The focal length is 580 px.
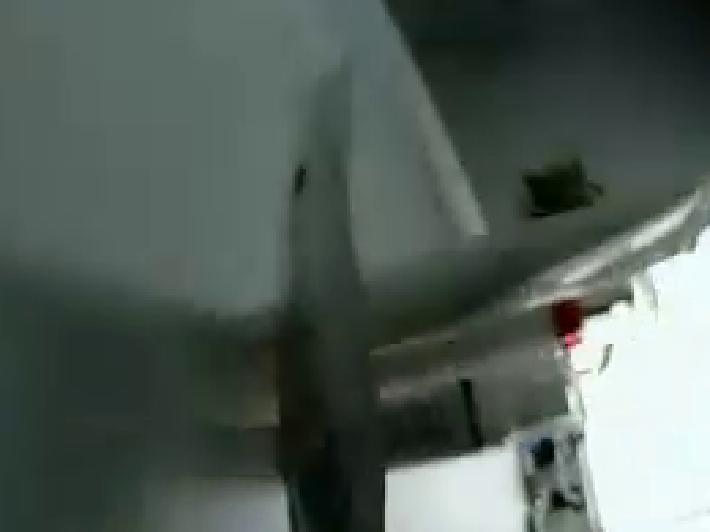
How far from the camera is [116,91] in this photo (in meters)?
0.193

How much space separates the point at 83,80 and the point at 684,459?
2486mm

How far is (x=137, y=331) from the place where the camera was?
16.6 centimetres

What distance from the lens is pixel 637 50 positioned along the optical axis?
2.632 metres

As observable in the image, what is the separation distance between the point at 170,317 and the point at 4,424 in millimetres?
78

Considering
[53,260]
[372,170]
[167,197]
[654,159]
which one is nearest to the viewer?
[53,260]

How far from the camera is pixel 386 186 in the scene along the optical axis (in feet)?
1.861

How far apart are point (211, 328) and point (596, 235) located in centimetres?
13.9

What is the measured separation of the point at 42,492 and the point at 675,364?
2536 millimetres

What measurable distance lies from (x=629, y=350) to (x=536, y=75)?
1451mm

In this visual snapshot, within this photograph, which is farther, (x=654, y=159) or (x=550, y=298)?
(x=654, y=159)

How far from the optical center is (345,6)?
68.4cm

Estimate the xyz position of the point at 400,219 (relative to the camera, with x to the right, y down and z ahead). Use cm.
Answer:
(4.6, -4.7, 58.8)

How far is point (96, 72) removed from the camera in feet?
0.606

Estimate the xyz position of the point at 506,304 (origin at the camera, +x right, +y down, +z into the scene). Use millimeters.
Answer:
(55, 13, 207)

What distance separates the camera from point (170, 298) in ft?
0.616

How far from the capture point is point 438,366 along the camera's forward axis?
22.4 centimetres

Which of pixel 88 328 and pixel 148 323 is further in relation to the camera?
pixel 148 323

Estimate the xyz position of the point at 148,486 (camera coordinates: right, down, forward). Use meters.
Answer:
(-0.058, 0.062, 0.148)

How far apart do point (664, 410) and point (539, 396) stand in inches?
92.39

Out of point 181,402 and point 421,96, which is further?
point 421,96

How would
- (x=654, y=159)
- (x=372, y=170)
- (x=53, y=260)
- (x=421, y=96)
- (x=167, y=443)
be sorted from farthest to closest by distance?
(x=654, y=159) > (x=421, y=96) > (x=372, y=170) > (x=167, y=443) > (x=53, y=260)

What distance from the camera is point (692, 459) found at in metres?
1.999
